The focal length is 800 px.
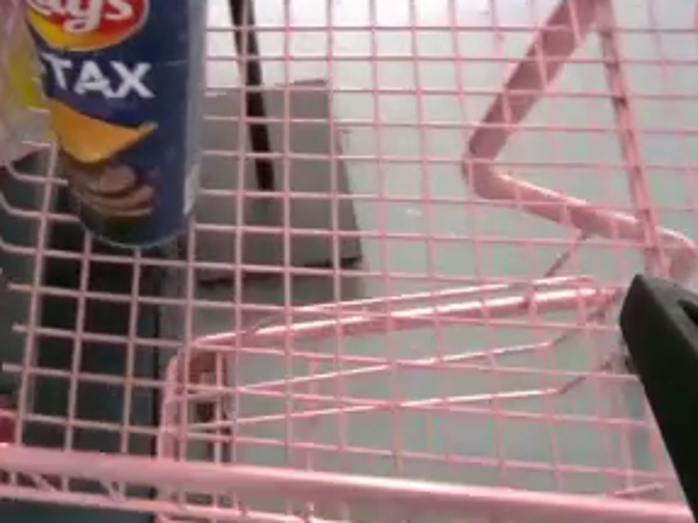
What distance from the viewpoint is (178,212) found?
38.5cm

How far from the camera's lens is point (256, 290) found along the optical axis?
104.7 cm

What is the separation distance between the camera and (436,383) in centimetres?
99.9

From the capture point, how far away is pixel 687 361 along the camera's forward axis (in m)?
0.11

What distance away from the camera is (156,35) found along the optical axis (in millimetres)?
275

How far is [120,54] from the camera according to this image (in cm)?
28.1

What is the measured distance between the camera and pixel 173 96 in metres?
0.31

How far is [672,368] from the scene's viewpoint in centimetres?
11.2
